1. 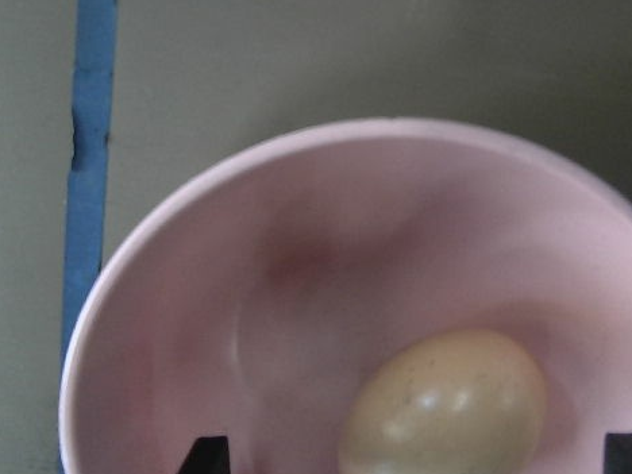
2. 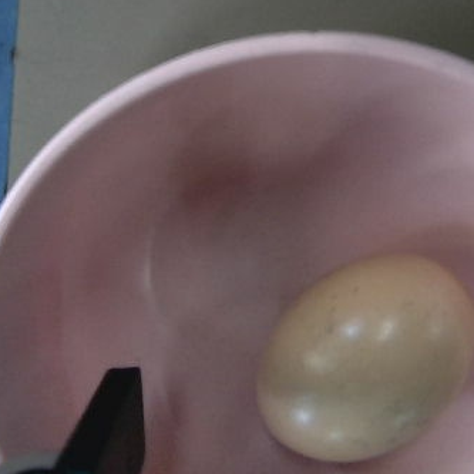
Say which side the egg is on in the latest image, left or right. right
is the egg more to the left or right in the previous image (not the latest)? right
